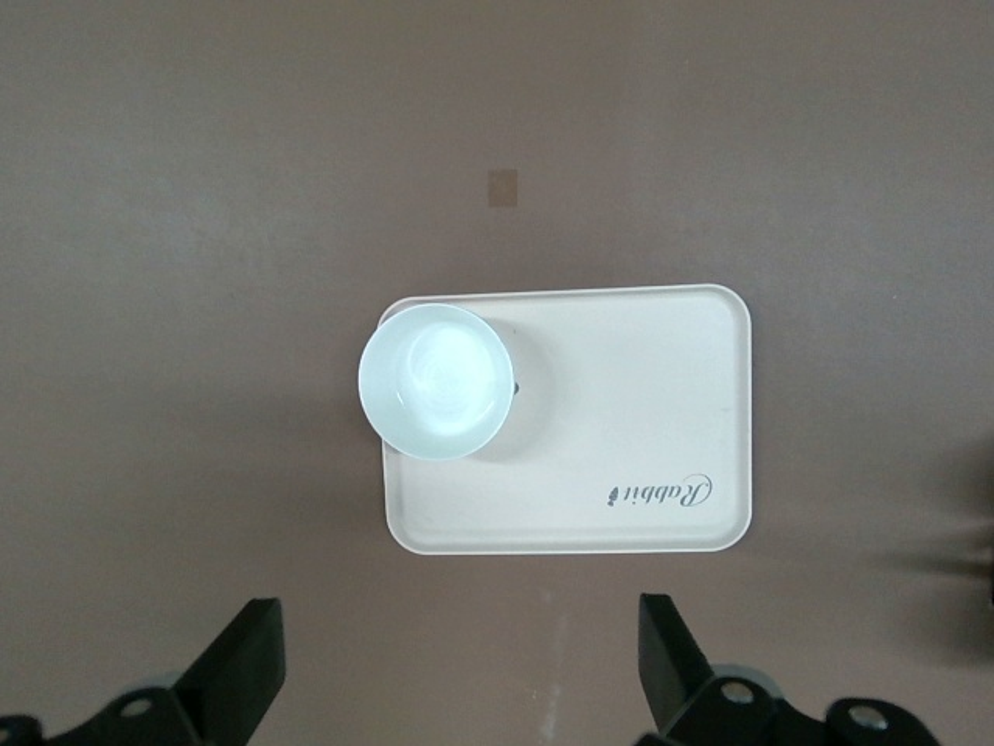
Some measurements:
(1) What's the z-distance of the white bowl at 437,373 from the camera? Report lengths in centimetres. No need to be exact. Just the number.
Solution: 49
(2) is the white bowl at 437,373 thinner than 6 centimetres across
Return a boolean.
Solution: false
